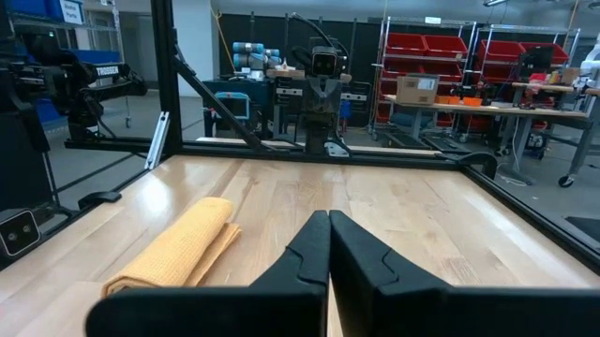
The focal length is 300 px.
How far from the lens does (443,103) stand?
2.751 m

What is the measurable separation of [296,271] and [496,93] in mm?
3777

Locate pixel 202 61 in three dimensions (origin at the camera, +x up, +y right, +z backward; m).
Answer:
(1.542, -1.382, -4.280)

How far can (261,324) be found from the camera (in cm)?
3.6

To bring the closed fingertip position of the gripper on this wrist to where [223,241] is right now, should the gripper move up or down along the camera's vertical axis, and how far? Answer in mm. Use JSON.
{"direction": "down", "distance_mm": 73}

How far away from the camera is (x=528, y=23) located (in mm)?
3745

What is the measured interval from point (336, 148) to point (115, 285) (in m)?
0.585

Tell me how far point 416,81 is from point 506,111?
0.845 metres

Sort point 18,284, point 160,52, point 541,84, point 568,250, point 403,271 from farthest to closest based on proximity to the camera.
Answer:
point 541,84 → point 160,52 → point 568,250 → point 18,284 → point 403,271

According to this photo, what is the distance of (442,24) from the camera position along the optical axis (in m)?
3.676

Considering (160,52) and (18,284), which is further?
(160,52)

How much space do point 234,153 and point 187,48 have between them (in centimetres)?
415.6

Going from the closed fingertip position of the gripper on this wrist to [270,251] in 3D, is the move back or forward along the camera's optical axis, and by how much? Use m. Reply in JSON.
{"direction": "forward", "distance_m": 0.287}

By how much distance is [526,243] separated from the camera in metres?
0.442

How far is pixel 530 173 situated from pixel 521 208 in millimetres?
3260

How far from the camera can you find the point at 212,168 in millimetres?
666

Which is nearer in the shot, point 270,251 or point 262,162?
point 270,251

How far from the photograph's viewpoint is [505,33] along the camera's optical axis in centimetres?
369.1

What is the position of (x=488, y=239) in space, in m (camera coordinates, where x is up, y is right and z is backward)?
(-0.102, 0.279, -0.450)

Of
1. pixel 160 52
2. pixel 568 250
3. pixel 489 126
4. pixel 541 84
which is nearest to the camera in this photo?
pixel 568 250

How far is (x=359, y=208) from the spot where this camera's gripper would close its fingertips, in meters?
0.428

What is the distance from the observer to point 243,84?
2.438m

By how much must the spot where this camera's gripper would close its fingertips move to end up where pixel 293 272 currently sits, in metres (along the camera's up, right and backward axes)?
(-0.003, -0.012, 0.046)

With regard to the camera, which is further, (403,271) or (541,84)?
(541,84)

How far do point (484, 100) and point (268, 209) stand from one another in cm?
301.6

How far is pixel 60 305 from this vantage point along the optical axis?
296 millimetres

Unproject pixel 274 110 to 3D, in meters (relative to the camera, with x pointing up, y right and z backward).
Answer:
(0.498, -0.224, -2.546)
